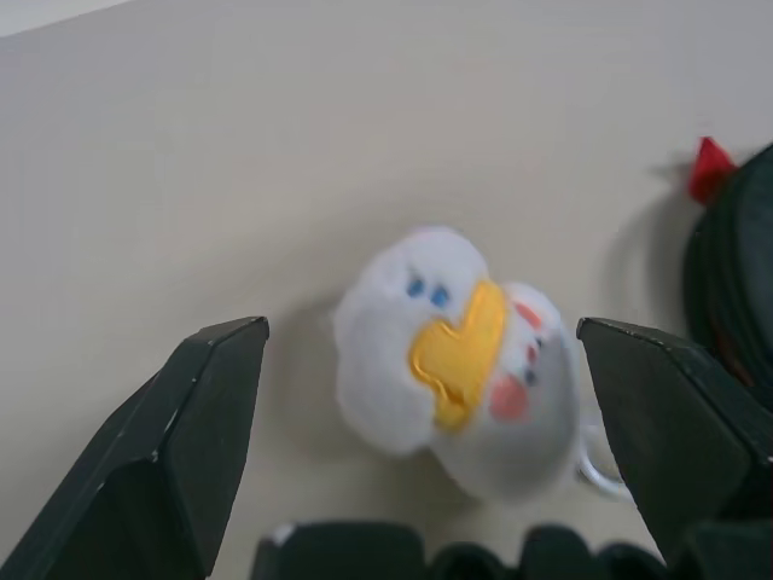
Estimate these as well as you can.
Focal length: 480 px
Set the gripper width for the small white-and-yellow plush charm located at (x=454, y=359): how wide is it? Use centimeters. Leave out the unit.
6.7
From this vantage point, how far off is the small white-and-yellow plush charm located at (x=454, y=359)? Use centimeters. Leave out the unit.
10.4
